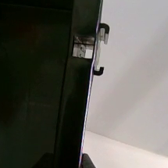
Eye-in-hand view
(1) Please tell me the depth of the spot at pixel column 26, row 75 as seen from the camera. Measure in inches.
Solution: 7.2in or so.
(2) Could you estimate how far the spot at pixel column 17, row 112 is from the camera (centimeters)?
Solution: 18.4cm.
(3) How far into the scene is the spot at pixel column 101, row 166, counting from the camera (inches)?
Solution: That's 26.1in.
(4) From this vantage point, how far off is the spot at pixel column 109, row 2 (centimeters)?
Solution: The spot at pixel column 109, row 2 sits about 44.8cm away.
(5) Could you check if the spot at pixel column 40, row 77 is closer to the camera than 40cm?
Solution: yep
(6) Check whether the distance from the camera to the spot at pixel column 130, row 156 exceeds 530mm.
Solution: yep
